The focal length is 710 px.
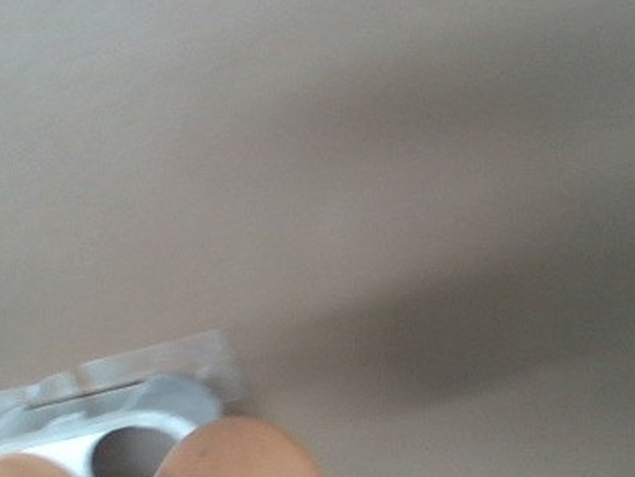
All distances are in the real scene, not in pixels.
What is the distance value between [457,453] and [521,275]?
0.248 ft

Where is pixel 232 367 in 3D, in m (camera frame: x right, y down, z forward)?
(-0.032, 0.049, 0.266)

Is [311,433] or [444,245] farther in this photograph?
[311,433]

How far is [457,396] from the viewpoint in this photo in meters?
0.269

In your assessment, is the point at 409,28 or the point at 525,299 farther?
the point at 525,299

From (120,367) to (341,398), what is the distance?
85mm

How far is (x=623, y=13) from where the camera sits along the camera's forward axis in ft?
0.760

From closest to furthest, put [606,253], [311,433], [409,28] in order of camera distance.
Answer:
[409,28] → [606,253] → [311,433]

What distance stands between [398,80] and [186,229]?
0.291 ft

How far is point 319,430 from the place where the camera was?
0.274 metres

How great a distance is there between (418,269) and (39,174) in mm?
138

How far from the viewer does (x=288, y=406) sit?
0.888 ft

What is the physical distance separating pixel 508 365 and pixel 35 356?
178 millimetres

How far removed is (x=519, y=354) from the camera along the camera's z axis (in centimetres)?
26.4

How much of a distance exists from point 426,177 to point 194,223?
0.082m

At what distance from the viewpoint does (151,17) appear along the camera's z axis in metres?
0.232

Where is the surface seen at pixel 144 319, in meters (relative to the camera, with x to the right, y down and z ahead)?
(-0.064, 0.030, 0.261)

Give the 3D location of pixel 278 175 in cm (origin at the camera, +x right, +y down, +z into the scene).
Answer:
(-1.4, -2.1, 24.6)

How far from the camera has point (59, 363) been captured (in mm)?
266

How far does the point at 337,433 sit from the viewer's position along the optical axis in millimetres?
274

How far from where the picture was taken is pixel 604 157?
24.4 centimetres

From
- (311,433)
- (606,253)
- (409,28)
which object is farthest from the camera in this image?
(311,433)

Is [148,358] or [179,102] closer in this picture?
[179,102]
